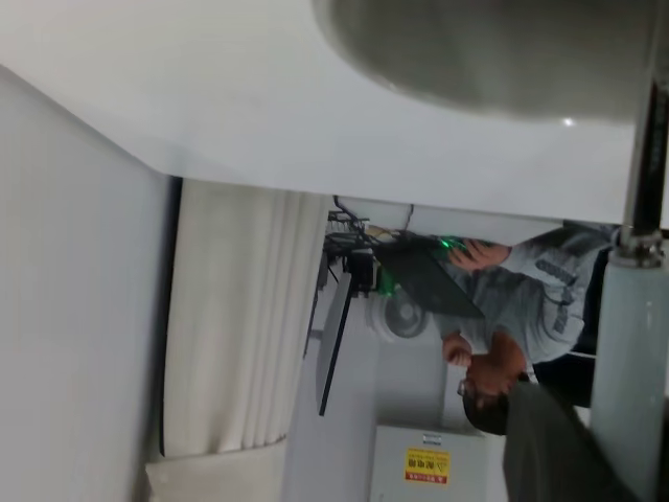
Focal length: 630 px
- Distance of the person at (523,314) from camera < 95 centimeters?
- no
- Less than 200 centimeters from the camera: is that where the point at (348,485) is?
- no
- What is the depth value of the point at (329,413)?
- 345 centimeters
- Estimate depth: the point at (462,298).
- 178 centimeters
